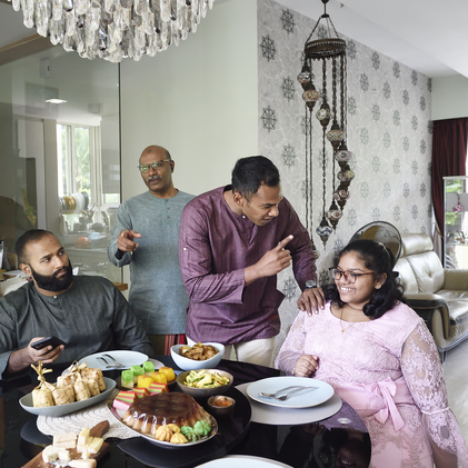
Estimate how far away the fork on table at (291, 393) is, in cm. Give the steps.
Edge pixels: (265, 398), (318, 386)
Actual span ≈ 15.0 cm
Span in pixels = √((318 - 265)² + (398 - 386)²) = 54 px
Focal length ≈ 510 px
Depth = focal length × actual span / span in pixels = 510 × 15.0 / 54 = 141.7 cm
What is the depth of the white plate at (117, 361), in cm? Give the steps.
Edge pixels: (78, 362), (148, 358)
Actual span ≈ 23.9 cm
Span in pixels = √((148 - 78)² + (362 - 358)²) = 70 px
Depth = focal length × actual span / span in pixels = 510 × 23.9 / 70 = 174.1 cm
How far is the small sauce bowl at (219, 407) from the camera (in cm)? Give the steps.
Edge pixels: (207, 402), (235, 402)
Actual span ≈ 6.9 cm
Span in pixels = 235 - 207 = 28 px
Depth = focal length × actual span / span in pixels = 510 × 6.9 / 28 = 125.7 cm
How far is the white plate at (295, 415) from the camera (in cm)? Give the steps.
Edge pixels: (235, 387), (342, 402)
Actual span ≈ 27.4 cm
Span in pixels = √((342 - 235)² + (402 - 387)²) = 108 px
Depth = focal length × actual span / span in pixels = 510 × 27.4 / 108 = 129.4 cm
